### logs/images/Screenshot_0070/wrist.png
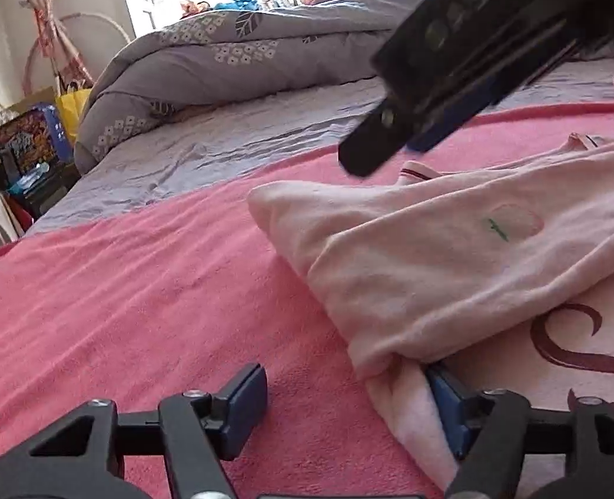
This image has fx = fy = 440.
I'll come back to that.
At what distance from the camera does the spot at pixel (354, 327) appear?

Looks like 15.4 cm.

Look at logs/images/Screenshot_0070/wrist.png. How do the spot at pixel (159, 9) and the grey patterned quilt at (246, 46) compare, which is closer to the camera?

Looks like the grey patterned quilt at (246, 46).

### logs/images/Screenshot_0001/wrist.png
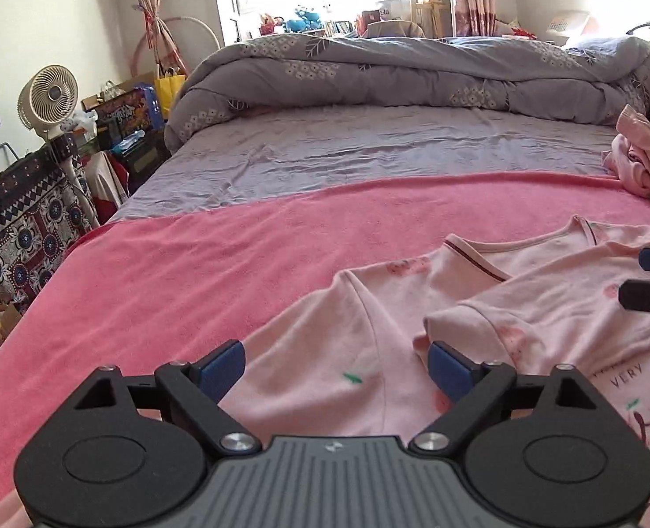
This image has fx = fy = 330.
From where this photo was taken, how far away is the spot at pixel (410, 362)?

Close to 18.5 cm.

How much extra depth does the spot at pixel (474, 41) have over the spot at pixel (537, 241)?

50.4 cm farther.

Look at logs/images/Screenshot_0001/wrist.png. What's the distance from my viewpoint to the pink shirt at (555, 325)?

19.0 cm, roughly.

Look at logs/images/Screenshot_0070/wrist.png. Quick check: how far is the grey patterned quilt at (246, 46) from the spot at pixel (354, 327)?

My estimate is 90.6 cm.

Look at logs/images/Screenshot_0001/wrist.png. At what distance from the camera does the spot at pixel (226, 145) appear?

Depth: 67.5 cm.

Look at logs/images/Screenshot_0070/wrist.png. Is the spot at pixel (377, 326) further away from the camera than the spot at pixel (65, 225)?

Nope

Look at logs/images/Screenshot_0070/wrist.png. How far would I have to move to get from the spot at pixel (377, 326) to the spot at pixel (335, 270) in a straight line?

About 3.1 cm apart.

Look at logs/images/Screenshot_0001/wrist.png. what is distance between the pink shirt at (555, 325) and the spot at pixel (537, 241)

About 11.8 cm.

